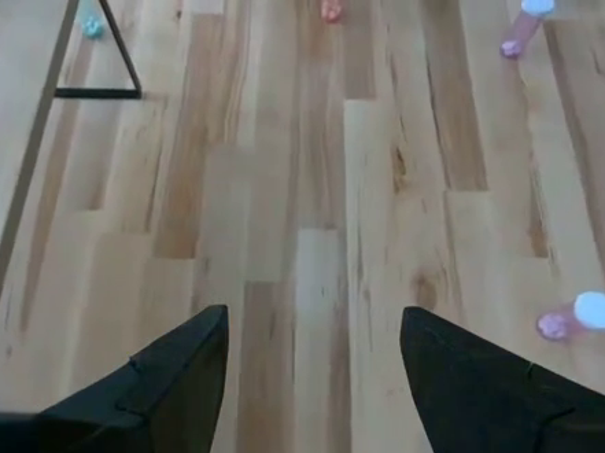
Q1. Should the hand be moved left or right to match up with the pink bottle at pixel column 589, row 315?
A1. The pink bottle at pixel column 589, row 315? right.

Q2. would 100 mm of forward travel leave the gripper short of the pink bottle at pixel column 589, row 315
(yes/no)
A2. Yes

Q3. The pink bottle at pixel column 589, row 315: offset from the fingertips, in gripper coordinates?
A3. Go 204 mm right, 92 mm down and 180 mm forward.

